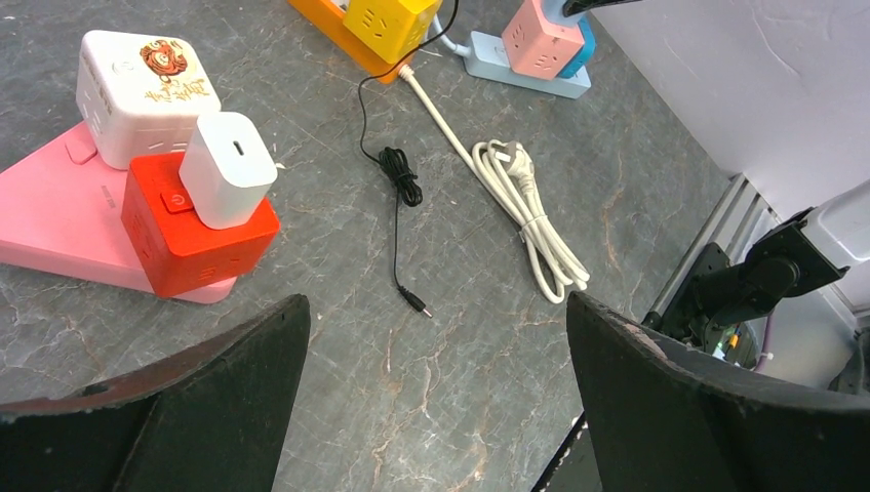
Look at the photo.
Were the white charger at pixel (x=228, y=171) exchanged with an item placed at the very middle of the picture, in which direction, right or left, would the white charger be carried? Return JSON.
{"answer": "right"}
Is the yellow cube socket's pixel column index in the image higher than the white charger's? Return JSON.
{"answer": "yes"}
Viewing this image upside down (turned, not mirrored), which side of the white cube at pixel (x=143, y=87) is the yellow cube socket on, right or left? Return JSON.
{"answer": "left"}
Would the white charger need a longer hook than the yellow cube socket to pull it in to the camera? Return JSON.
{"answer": "no"}
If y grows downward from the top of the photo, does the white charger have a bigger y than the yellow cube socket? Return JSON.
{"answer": "yes"}
